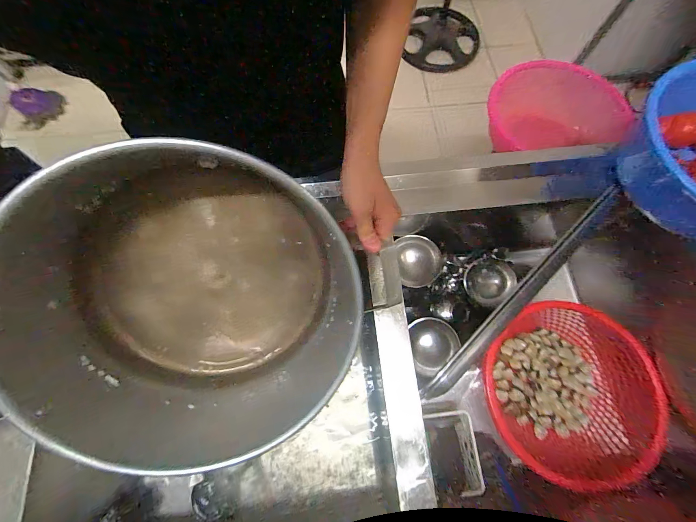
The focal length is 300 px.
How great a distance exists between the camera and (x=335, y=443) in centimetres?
62.0

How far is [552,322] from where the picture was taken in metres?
0.707

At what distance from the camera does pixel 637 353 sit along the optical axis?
2.006ft

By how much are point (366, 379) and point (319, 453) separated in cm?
17.3

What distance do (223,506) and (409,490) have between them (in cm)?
41.3

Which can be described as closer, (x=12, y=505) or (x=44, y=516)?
(x=12, y=505)

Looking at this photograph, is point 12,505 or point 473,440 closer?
point 12,505

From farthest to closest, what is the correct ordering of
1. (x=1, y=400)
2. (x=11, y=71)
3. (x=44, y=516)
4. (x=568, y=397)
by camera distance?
(x=11, y=71) > (x=568, y=397) > (x=44, y=516) > (x=1, y=400)

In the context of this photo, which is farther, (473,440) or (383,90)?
(473,440)

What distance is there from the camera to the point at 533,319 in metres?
0.713

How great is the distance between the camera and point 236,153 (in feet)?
0.950

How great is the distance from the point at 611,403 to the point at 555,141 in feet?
2.103

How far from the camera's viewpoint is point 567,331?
70.3 centimetres

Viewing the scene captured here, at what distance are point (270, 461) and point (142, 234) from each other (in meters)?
0.498

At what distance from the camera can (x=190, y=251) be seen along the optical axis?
471 millimetres

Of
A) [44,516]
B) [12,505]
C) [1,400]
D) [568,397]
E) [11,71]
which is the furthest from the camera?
[11,71]

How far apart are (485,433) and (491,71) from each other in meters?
1.756

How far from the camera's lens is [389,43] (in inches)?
12.35

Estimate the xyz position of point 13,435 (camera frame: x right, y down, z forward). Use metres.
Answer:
(-0.464, 0.243, 0.413)

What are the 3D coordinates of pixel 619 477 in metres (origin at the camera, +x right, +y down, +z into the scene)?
(0.541, 0.432, 0.593)

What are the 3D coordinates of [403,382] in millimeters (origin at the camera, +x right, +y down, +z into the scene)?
(82, 183, 446)

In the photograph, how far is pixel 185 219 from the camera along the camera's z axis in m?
0.460

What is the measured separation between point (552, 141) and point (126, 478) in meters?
1.215
